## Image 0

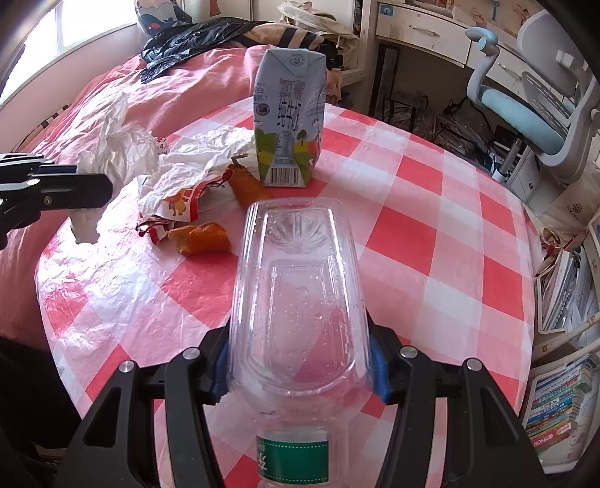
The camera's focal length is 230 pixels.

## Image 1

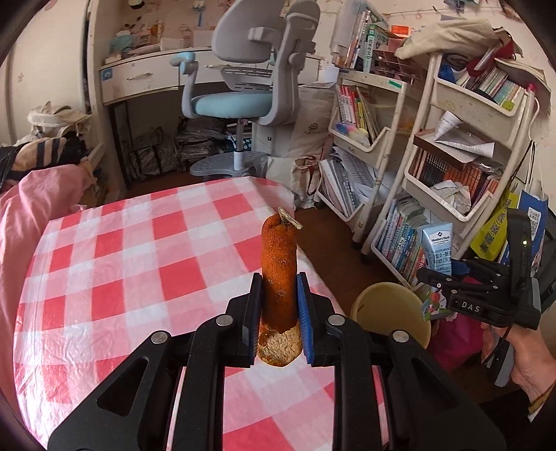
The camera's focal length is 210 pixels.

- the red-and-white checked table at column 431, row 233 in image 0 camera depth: 19 cm
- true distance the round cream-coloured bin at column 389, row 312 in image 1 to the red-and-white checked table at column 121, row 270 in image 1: 61 cm
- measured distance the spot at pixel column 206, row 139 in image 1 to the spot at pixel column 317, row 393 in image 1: 149 cm
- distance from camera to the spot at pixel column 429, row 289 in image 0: 15 cm
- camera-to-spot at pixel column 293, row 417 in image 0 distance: 7 cm
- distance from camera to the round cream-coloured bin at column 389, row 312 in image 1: 50 cm
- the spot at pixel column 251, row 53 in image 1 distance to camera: 50 cm
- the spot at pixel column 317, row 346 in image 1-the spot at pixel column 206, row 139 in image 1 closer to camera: The spot at pixel column 317, row 346 in image 1
